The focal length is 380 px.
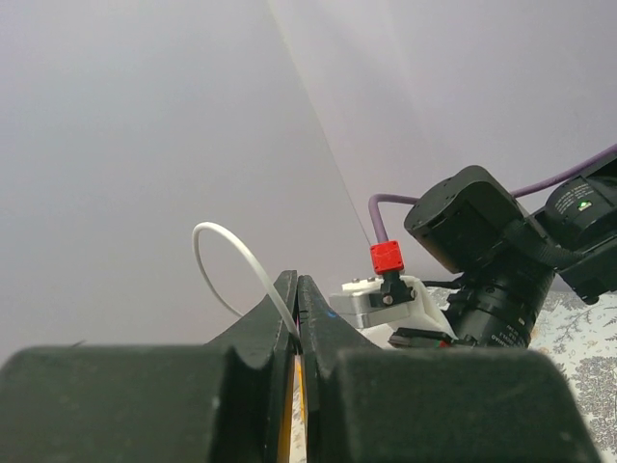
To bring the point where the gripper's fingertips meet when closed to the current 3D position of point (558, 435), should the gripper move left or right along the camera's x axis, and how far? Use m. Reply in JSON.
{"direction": "right", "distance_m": 0.022}

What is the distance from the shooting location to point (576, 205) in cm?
26.5

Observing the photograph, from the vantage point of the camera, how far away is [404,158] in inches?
31.45

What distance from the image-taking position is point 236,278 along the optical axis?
2.373 feet

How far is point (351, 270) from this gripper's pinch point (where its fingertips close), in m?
0.806

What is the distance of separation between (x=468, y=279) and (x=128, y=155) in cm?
54.0

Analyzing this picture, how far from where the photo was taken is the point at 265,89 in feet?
2.606

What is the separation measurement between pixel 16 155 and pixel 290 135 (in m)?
0.502

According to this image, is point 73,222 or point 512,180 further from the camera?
point 512,180

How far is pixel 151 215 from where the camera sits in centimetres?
62.7

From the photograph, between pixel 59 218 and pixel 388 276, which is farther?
pixel 59 218

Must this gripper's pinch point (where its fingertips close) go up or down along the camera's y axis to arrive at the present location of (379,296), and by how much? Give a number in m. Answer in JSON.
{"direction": "down", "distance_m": 0.020}

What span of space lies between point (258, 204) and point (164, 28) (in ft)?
1.163

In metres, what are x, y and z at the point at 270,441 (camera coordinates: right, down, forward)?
(-0.005, 0.033, 0.061)

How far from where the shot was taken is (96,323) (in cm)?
55.9

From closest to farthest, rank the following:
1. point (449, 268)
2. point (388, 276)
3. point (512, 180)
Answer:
point (388, 276), point (449, 268), point (512, 180)

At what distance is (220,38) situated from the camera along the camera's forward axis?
72.8 cm

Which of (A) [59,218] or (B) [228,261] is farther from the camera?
(B) [228,261]

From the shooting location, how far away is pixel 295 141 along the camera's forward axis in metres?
0.843

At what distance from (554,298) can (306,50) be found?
2.279 feet

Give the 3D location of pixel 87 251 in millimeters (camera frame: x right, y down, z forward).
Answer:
(-319, 24, 561)

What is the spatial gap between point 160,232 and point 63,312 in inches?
7.20

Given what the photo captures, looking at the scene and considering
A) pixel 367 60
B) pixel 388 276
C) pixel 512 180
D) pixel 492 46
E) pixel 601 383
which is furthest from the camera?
pixel 367 60

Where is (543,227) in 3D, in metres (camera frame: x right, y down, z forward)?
(0.189, -0.006, 0.292)

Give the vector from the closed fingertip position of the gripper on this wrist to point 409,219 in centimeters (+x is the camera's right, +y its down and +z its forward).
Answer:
(8.8, -3.0, 15.2)

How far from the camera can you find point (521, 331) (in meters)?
0.265

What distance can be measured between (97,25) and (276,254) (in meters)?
0.498
